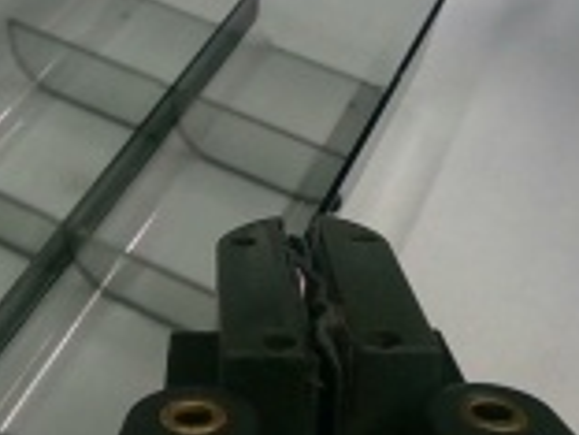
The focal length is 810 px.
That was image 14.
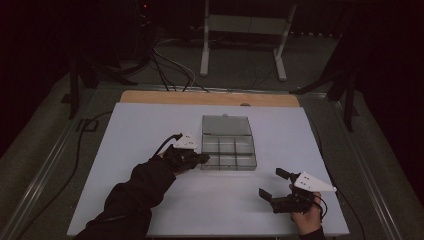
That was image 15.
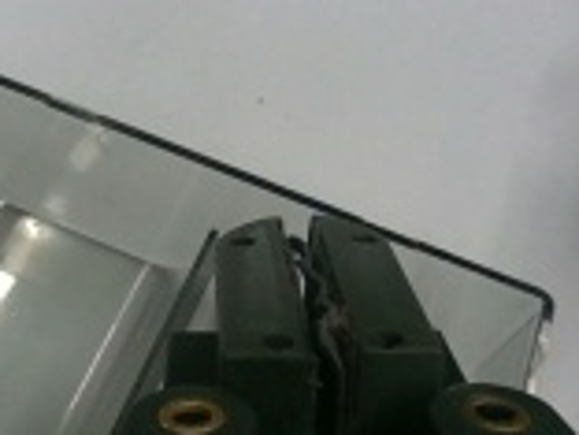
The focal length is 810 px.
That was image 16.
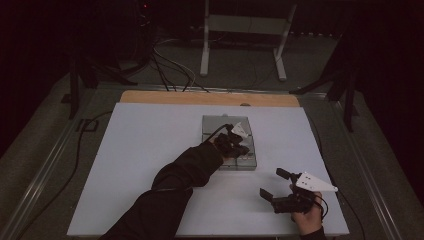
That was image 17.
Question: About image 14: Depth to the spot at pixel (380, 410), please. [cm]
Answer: about 8.1 centimeters

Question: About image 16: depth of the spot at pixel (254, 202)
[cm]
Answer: about 14.9 centimeters

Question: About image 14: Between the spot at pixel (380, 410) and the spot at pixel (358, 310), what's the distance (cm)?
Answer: about 1.2 centimeters

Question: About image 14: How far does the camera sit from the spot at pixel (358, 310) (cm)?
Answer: about 8.8 centimeters

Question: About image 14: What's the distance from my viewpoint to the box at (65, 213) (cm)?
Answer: about 23.6 centimeters

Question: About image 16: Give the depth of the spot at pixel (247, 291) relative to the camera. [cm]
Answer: about 9.3 centimeters

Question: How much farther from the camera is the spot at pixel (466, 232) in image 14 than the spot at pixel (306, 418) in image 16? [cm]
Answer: 17.7 centimeters

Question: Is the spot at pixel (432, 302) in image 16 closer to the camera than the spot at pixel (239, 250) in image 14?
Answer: no

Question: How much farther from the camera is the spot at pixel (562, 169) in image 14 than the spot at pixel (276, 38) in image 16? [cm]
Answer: 5.4 centimeters

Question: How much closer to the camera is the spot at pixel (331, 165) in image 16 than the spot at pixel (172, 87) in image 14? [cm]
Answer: 4.0 centimeters

